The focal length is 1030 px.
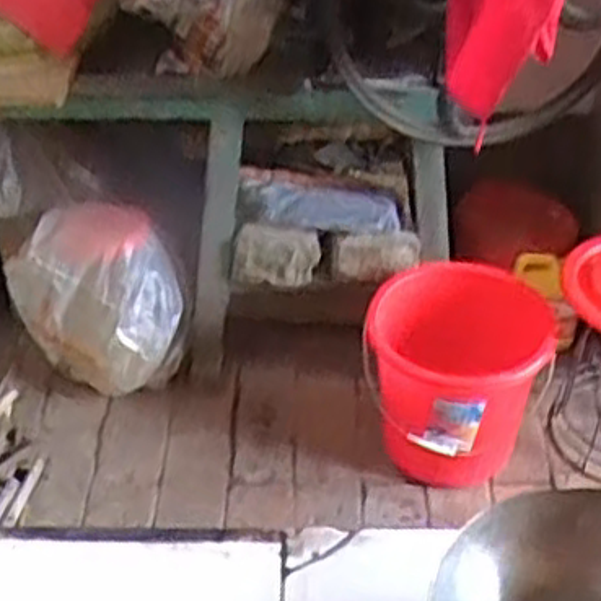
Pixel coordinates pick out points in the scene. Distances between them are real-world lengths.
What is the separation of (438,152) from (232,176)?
1.093ft

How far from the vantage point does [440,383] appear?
1502mm

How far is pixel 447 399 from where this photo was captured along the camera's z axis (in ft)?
4.96

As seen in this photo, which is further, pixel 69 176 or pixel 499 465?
pixel 69 176

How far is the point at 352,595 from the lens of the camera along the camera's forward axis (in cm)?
70.5

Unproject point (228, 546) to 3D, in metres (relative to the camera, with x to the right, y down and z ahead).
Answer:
(-0.052, 0.179, 0.744)

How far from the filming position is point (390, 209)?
1713mm

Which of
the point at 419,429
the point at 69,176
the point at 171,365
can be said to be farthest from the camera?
the point at 69,176

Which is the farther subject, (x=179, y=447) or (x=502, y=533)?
(x=179, y=447)

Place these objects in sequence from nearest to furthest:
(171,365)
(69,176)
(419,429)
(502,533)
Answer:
(502,533) → (419,429) → (171,365) → (69,176)

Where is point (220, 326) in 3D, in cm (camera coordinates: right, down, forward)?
(-13.6, 4.5, 176.9)

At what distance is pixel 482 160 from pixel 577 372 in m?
0.39

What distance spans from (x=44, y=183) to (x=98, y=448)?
47.9 cm

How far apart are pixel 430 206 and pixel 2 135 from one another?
73.2 cm

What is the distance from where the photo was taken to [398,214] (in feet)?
5.65

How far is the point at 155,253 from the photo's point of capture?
1716 mm

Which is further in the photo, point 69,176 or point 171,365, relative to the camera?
point 69,176

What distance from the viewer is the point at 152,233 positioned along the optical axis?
5.615 ft

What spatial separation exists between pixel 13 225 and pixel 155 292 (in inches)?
11.25

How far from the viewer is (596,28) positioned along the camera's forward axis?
159.2 centimetres

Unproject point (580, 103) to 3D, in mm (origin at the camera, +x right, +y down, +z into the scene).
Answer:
(445, -313, 1623)

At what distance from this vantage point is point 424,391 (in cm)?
151.7

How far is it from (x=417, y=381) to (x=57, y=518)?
610mm
